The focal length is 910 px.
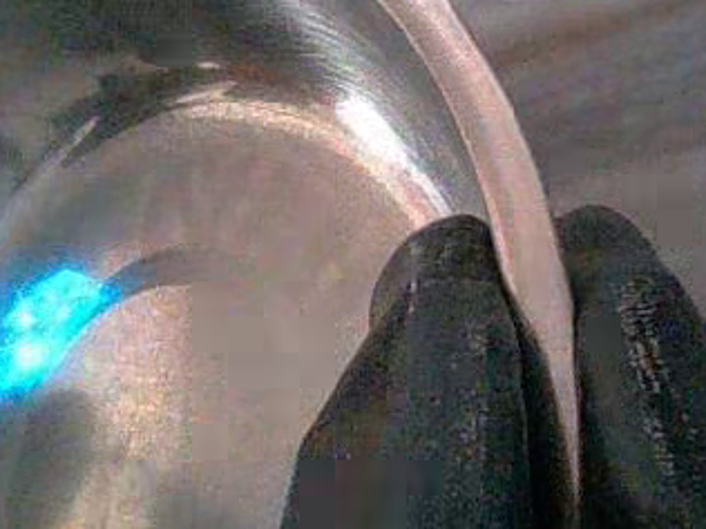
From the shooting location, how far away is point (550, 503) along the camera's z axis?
6.8cm

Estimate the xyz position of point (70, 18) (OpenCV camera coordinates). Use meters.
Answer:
(-0.046, -0.040, 0.152)

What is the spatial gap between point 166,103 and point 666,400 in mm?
122

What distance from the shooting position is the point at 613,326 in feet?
0.22

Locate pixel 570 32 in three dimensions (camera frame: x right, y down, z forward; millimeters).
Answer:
(35, -37, 139)

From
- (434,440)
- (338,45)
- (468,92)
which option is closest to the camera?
(434,440)

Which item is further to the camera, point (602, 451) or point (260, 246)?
point (260, 246)

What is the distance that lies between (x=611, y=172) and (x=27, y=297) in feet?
0.36

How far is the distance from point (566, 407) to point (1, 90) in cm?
13.0

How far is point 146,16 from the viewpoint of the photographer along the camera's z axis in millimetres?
148

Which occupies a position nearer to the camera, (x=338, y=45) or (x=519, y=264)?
(x=519, y=264)

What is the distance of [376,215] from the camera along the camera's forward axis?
12.9 cm

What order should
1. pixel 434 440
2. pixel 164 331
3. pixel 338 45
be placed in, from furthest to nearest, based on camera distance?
pixel 164 331, pixel 338 45, pixel 434 440

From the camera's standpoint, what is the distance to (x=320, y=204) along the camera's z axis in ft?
0.45

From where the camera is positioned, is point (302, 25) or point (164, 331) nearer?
point (302, 25)

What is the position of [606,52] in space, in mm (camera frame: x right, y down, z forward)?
(40, -33, 136)

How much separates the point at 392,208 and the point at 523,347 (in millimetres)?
58

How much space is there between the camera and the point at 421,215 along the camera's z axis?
12.4 centimetres

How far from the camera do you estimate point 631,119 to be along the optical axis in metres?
0.13

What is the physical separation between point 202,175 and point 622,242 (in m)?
0.09

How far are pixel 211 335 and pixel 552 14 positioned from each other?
0.247 ft

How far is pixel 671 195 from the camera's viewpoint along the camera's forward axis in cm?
11.8

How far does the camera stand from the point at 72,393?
16.6 centimetres
